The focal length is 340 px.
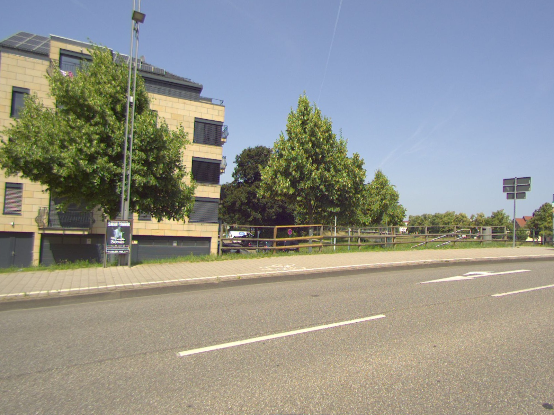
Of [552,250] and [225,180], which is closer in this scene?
[552,250]

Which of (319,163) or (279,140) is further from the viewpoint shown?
(279,140)

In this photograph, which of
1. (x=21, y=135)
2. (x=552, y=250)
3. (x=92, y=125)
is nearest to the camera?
(x=21, y=135)

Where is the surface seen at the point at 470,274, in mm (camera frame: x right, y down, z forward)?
(5016, 1678, 8595)

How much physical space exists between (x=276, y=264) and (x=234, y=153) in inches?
1609

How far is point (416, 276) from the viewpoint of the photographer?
8.23m

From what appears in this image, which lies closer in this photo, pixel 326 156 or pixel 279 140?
pixel 326 156

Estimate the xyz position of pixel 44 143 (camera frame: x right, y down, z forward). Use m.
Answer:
(-6.90, -1.84, 10.53)

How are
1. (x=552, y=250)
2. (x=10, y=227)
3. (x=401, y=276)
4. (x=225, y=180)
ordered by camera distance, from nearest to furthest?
1. (x=401, y=276)
2. (x=552, y=250)
3. (x=10, y=227)
4. (x=225, y=180)

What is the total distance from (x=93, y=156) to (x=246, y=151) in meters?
36.1

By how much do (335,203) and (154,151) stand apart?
7741 mm

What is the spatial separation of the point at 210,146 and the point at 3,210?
40.6 feet

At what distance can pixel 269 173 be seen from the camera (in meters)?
14.5

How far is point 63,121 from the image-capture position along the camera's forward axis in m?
10.8

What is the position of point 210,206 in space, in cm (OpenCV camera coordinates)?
(-468, -8, 2452)

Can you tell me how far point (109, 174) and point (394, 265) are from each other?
964 cm

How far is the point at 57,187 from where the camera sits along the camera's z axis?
44.1ft

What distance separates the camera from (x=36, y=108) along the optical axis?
12.2 m

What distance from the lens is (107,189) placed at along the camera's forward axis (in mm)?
12052

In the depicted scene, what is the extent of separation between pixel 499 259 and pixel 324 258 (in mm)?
6973

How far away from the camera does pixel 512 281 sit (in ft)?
24.7

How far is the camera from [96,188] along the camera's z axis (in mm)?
12064

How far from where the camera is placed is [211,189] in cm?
2440
